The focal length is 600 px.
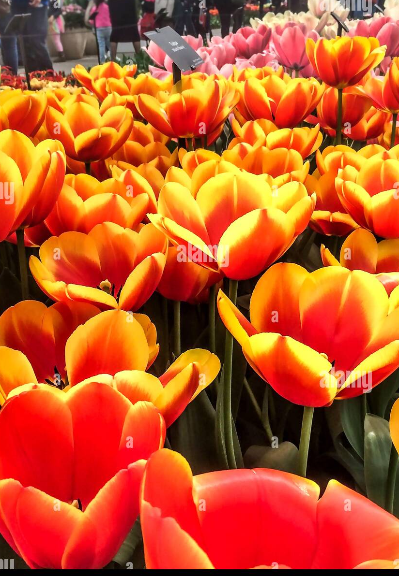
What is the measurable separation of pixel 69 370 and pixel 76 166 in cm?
46

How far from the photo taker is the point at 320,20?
1888 millimetres

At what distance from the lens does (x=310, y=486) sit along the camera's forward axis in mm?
273

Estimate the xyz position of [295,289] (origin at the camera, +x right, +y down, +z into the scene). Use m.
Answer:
(0.06, 0.00, 0.38)

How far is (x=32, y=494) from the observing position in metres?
0.25

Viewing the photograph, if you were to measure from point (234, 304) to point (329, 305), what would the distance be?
0.07m

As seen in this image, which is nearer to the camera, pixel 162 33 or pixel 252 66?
pixel 162 33

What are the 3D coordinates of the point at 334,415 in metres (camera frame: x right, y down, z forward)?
(0.12, 0.11, 0.53)

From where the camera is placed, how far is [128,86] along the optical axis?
1.07m

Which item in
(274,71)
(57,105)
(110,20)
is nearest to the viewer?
(57,105)

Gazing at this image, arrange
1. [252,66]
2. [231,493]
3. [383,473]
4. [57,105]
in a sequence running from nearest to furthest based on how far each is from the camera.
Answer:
1. [231,493]
2. [383,473]
3. [57,105]
4. [252,66]

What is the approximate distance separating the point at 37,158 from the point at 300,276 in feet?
0.78

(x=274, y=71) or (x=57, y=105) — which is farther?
(x=274, y=71)

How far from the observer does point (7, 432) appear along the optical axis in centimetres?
27

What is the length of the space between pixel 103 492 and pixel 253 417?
30 cm

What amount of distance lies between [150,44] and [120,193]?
120 centimetres

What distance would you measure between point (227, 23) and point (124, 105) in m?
3.97

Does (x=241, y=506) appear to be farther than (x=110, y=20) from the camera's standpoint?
No

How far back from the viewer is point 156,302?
55 cm

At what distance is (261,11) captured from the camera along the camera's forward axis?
8.38 metres

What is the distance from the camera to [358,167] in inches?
24.0

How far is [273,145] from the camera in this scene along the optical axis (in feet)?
2.25

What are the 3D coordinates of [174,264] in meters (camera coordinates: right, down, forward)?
(-0.02, -0.02, 0.46)
